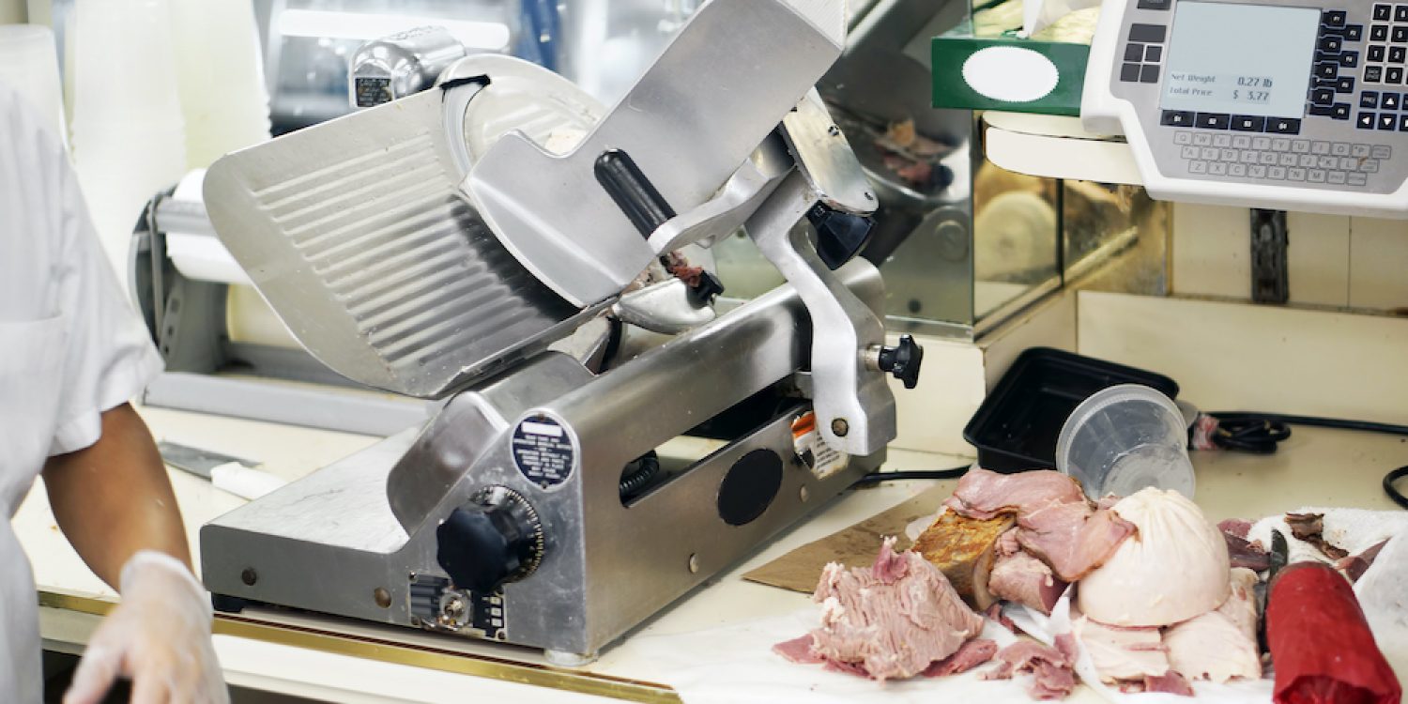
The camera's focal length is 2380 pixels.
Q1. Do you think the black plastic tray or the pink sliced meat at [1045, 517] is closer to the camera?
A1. The pink sliced meat

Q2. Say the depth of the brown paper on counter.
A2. 2.14 m

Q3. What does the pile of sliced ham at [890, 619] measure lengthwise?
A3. 0.17 m

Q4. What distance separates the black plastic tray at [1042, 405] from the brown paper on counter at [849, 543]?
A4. 0.38 m

